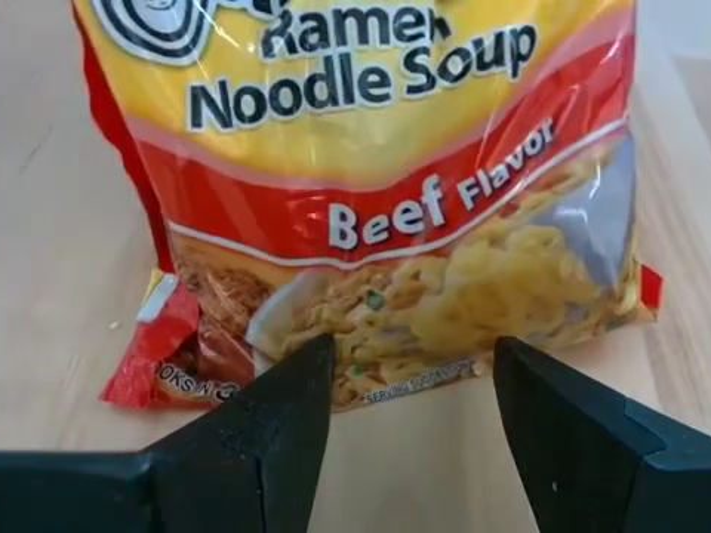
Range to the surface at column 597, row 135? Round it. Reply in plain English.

About 9 centimetres.

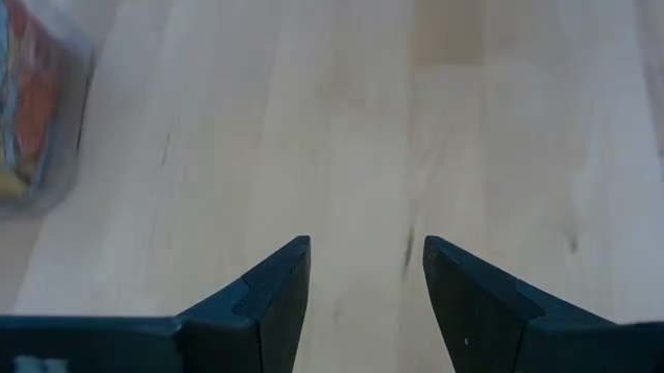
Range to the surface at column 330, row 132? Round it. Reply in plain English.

About 22 centimetres.

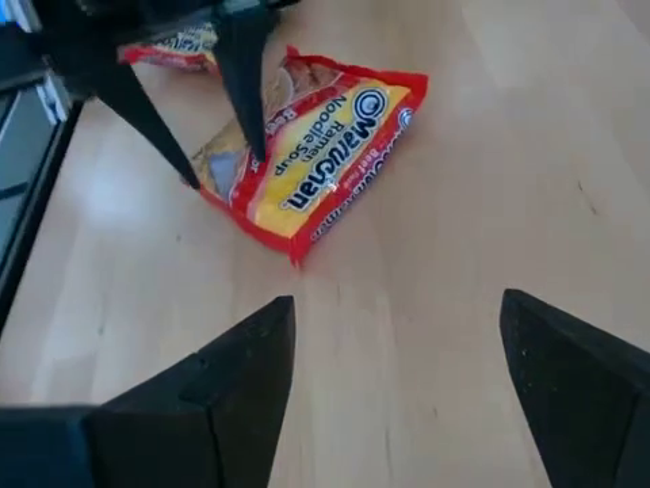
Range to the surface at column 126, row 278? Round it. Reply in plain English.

About 30 centimetres.

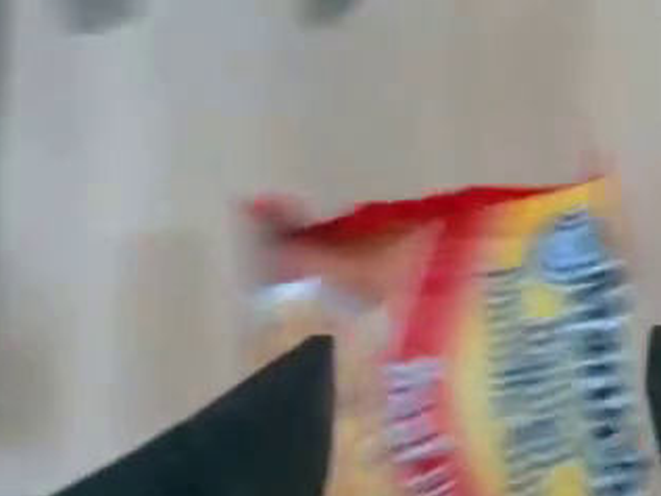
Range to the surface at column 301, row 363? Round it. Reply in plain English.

About 10 centimetres.

